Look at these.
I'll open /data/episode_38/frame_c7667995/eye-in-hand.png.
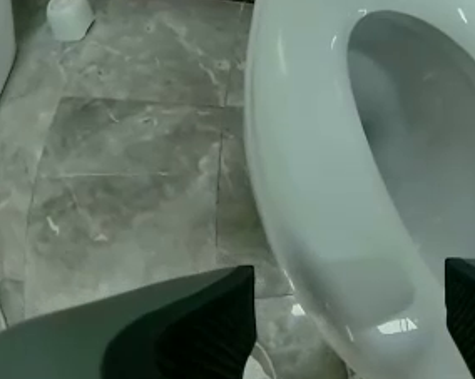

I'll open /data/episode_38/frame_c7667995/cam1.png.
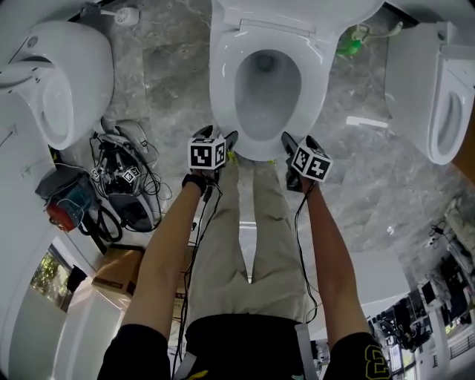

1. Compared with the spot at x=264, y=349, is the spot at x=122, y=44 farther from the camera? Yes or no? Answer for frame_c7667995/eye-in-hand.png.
yes
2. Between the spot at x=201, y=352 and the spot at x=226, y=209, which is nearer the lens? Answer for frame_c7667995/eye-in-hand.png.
the spot at x=201, y=352
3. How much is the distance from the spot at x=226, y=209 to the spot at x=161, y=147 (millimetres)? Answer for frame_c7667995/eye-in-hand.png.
around 189 mm
